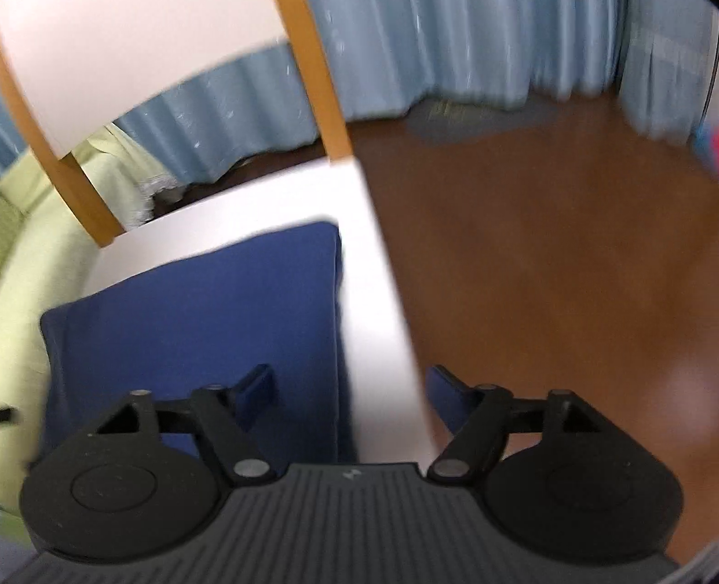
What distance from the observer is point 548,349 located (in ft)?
1.954

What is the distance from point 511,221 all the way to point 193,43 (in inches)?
31.06

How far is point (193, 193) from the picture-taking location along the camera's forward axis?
1.095 metres

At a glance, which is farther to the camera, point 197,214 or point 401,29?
point 401,29

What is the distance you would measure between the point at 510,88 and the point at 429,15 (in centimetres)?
40.1

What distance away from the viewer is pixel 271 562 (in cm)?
3.3

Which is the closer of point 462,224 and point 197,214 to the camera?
point 197,214

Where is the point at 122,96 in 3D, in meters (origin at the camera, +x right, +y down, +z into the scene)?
(-0.238, -0.198, 0.233)

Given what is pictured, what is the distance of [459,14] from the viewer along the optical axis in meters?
0.798

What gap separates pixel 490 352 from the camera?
62.4 cm

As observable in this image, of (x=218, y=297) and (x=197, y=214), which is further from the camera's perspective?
(x=197, y=214)

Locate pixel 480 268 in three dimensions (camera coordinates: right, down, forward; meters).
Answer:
(0.276, -0.054, 0.738)

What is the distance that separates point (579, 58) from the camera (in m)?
0.917

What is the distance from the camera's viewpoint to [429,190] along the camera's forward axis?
35.90 inches

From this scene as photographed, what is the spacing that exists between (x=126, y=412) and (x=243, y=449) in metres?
0.042

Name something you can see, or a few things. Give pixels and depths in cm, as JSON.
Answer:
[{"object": "garment", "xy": [200, 314], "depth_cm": 23.5}]

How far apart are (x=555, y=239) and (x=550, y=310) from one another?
207 mm

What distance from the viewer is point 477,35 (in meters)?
0.868
